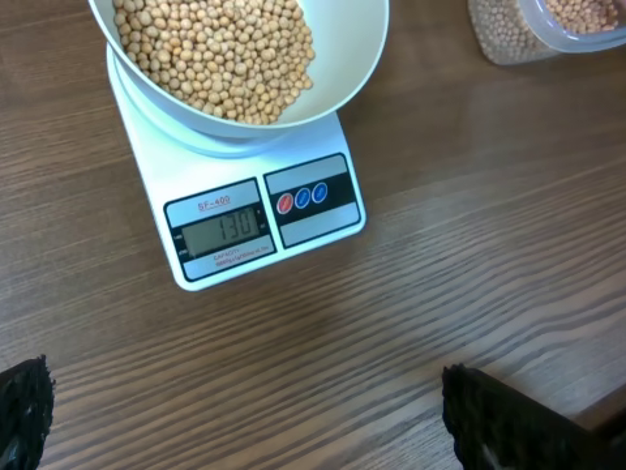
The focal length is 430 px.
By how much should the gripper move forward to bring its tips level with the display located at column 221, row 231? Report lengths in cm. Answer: about 19 centimeters
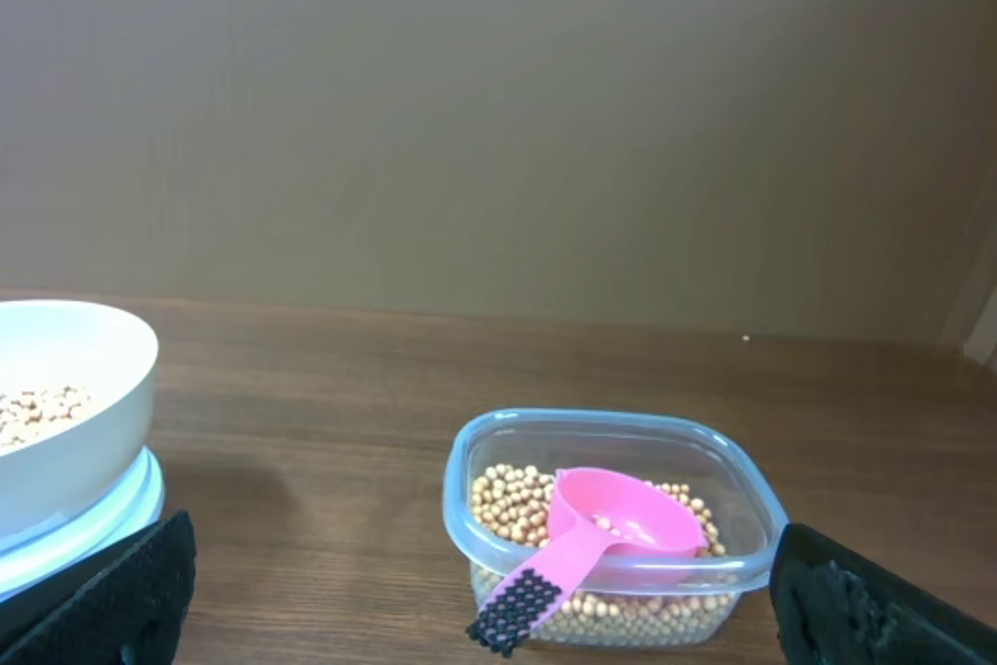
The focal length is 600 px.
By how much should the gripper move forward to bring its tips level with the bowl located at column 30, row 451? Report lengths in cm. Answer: about 13 centimeters
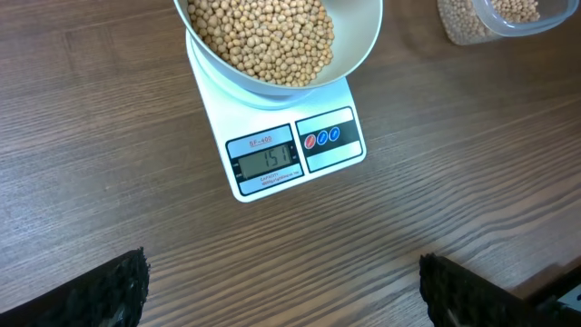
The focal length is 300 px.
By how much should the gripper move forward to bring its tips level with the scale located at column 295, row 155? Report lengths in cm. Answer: about 20 centimeters
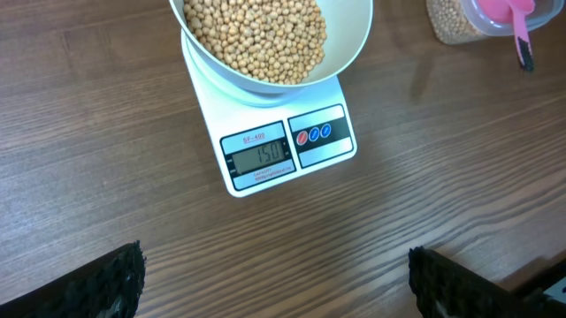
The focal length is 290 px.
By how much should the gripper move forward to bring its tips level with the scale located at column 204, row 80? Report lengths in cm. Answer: about 21 centimeters
